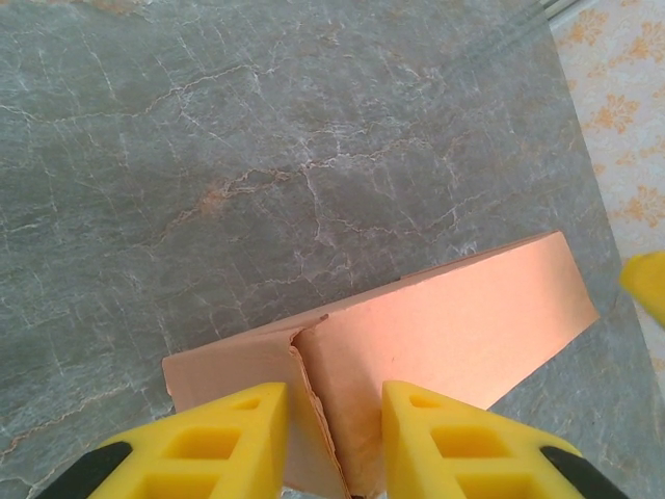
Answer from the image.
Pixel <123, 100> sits 179 mm from the camera.
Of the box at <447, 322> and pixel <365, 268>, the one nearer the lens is the box at <447, 322>.
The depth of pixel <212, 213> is 192 mm.
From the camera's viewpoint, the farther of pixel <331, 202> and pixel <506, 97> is pixel <506, 97>.
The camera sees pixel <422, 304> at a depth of 115 mm.
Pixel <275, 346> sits 92 mm from the camera.
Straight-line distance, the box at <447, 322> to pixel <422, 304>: 11 mm.
